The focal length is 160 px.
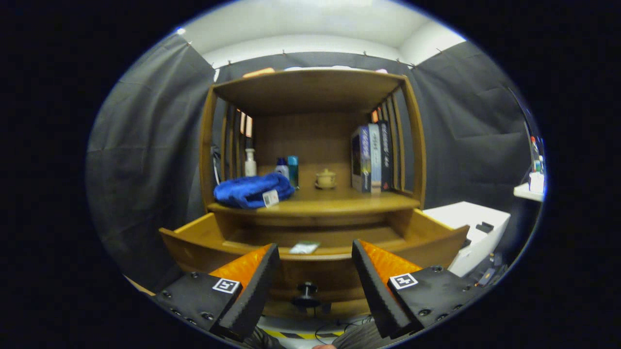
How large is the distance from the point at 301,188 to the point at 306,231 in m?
0.249

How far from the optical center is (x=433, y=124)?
1.012 m

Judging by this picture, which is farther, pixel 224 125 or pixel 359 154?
pixel 359 154

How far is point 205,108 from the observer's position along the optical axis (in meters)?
0.325

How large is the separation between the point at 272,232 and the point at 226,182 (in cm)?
22.1

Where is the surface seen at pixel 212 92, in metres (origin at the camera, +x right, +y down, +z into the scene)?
(-0.301, -0.299, 0.324)

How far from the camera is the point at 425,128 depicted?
1003 mm

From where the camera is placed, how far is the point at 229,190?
348 mm

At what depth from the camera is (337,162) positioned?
2.298 feet

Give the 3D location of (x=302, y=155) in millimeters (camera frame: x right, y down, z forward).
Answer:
(-51, -129, 704)

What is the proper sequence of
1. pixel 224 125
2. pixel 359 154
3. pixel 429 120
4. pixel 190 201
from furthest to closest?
pixel 429 120 > pixel 190 201 > pixel 359 154 > pixel 224 125

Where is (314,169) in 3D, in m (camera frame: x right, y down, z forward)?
(0.001, -0.056, 0.708)

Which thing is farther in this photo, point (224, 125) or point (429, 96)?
point (429, 96)

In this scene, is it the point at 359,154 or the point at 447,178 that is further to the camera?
the point at 447,178

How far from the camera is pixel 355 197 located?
449 mm

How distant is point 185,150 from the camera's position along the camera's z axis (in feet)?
2.689

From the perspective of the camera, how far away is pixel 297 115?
2.250ft

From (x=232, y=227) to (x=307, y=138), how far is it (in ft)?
1.708

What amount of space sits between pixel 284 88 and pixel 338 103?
245mm

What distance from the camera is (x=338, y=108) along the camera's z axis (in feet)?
2.032

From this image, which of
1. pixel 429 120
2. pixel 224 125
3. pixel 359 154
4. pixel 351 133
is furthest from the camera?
pixel 429 120

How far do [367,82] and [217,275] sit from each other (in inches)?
21.85

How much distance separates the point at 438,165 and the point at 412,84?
97.4 centimetres
